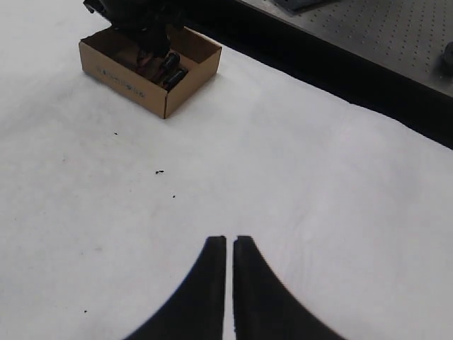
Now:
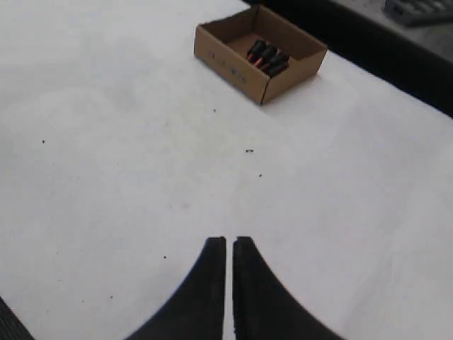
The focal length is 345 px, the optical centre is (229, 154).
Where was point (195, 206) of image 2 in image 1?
[110, 246]
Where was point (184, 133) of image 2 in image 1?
[85, 166]
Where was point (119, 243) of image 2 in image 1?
[32, 309]
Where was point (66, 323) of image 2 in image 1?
out of view
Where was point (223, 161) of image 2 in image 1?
[133, 190]
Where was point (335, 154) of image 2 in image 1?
[243, 156]
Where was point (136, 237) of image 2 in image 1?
[50, 297]
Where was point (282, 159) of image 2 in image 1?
[194, 173]
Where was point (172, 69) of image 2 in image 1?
[59, 92]
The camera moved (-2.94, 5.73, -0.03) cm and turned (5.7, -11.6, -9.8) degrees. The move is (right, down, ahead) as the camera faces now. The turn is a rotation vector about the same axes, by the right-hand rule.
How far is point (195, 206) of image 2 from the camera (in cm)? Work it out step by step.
In image 1: (110, 246)
Lens distortion: small
With the camera's turn undone = (110, 246) rotated by (-5.7, 11.6, 9.8) degrees = (165, 262)
Parallax in y = 262 - 206 = 56 px
Pixels from centre = 262 - 154 = 108 px
Depth = (focal length * move down - pixels from centre * move ahead) / parallax = (345 * 5.73 - 108 * (-0.03)) / 56 = (1976.85 - (-3.24)) / 56 = 1980.09 / 56 = 35.4 cm
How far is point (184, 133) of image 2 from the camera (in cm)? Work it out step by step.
In image 1: (85, 166)
Lens distortion: small
With the camera's turn undone = (85, 166) rotated by (-5.7, 11.6, 9.8) degrees = (158, 181)
Parallax in y = 181 - 133 = 48 px
Pixels from centre = 181 - 154 = 27 px
Depth = (focal length * move down - pixels from centre * move ahead) / parallax = (345 * 5.73 - 27 * (-0.03)) / 48 = (1976.85 - (-0.81)) / 48 = 1977.66 / 48 = 41.2 cm
